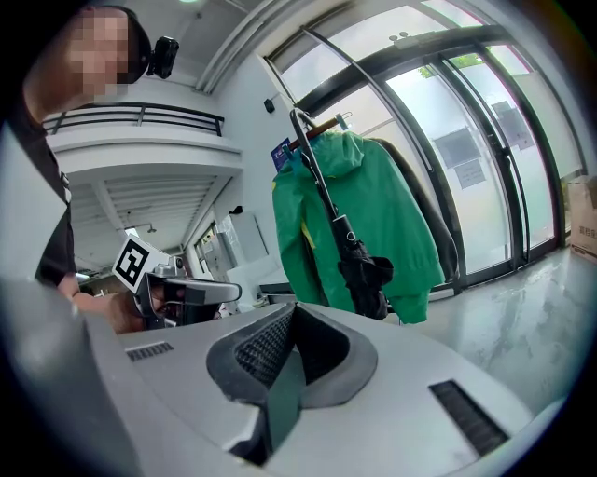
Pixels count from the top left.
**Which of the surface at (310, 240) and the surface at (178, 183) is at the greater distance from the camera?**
surface at (178, 183)

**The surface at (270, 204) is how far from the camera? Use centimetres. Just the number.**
180.8

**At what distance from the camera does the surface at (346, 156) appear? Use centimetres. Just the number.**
39.1

